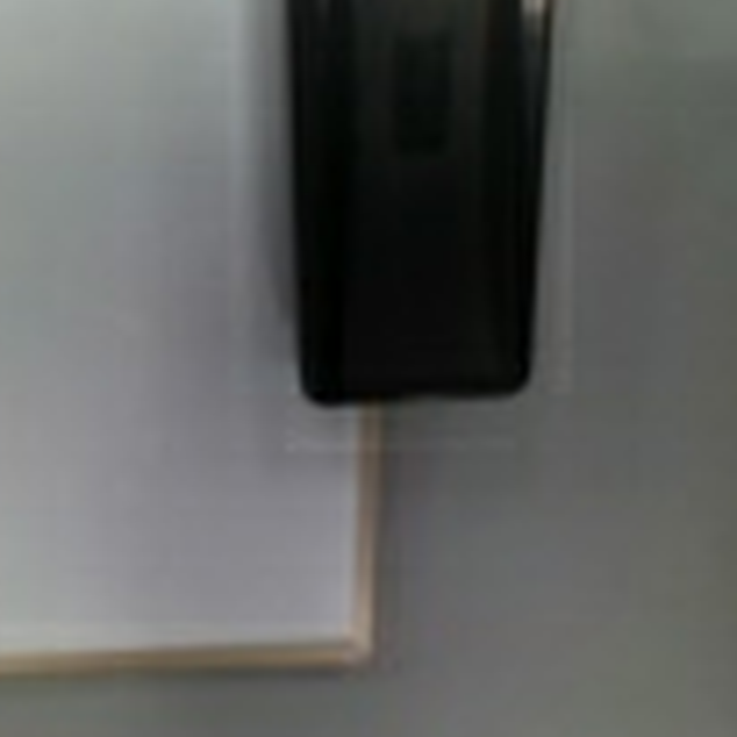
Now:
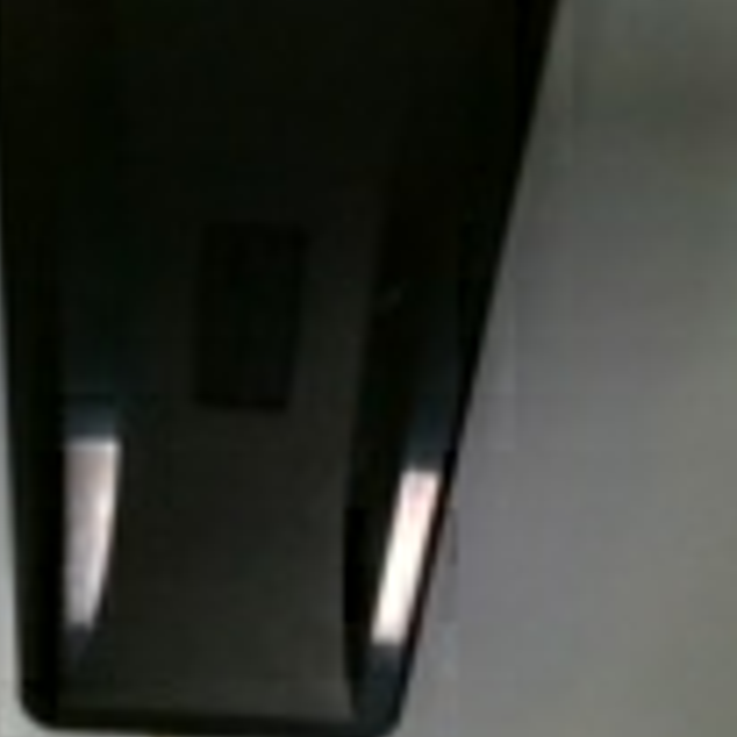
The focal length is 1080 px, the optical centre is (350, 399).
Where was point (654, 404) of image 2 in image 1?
[657, 199]
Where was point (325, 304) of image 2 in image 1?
[457, 77]
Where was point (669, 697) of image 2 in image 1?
[712, 427]
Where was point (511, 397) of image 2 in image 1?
[563, 209]
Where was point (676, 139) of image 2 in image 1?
[635, 18]
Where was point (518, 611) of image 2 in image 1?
[595, 373]
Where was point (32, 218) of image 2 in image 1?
[301, 50]
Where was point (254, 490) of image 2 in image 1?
[428, 208]
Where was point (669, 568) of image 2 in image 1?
[691, 322]
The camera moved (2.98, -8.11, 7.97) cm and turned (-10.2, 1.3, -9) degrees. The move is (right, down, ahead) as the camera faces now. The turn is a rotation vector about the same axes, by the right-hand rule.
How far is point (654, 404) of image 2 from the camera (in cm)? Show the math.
In image 1: (657, 199)
Lens distortion: small
Without the rotation = (657, 199) rotated by (10.2, -1.3, 9) degrees = (688, 46)
Disparity in y = 46 - 404 = -358 px
Pixels from centre = 46 - 399 = -353 px
Depth = (focal length × move down - pixels from centre × move ahead) / disparity = (1080 × (-8.11) - (-353) × 7.97) / (-358) = (-8758.8 - (-2813.41)) / (-358) = -5945.39 / (-358) = 16.6 cm
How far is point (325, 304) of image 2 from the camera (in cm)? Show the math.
In image 1: (457, 77)
Lens distortion: small
Without the rotation = (457, 77) rotated by (10.2, -1.3, 9) degrees = (507, -124)
Disparity in y = -124 - 304 = -428 px
Pixels from centre = -124 - 399 = -523 px
Depth = (focal length × move down - pixels from centre × move ahead) / disparity = (1080 × (-8.11) - (-523) × 7.97) / (-428) = (-8758.8 - (-4168.31)) / (-428) = -4590.49 / (-428) = 10.7 cm
